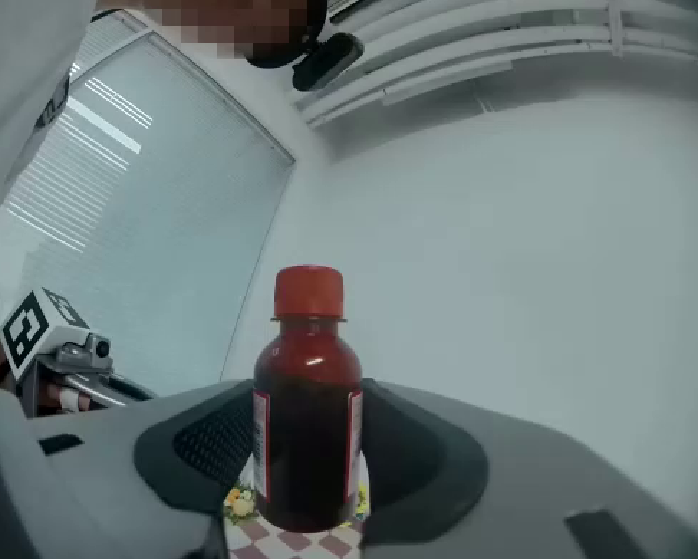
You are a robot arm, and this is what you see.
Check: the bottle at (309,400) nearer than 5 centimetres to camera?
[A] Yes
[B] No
B

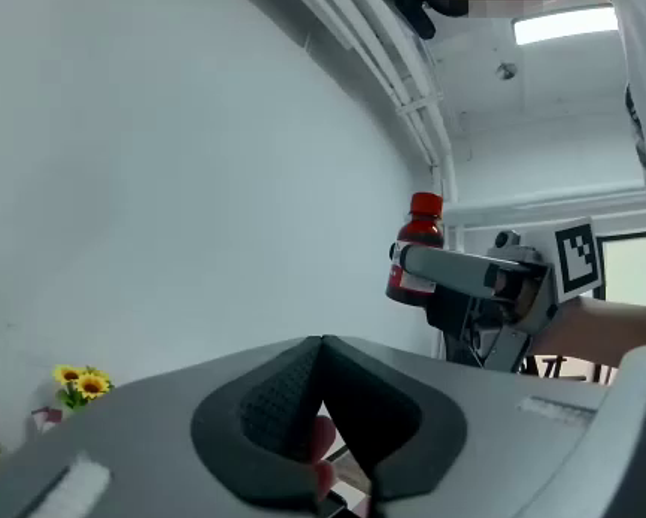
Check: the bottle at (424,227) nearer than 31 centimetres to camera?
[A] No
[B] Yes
B

